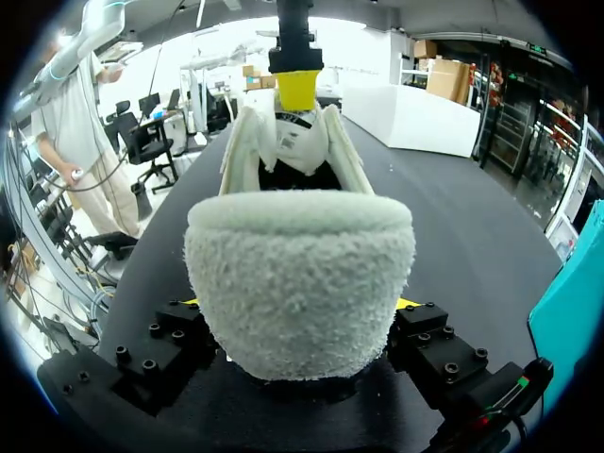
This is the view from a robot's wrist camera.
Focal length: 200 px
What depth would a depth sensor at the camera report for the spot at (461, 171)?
0.33m.
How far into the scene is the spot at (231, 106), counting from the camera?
3.38m.
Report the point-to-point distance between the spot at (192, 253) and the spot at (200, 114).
2.24m.
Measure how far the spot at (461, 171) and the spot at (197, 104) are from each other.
2.21m.
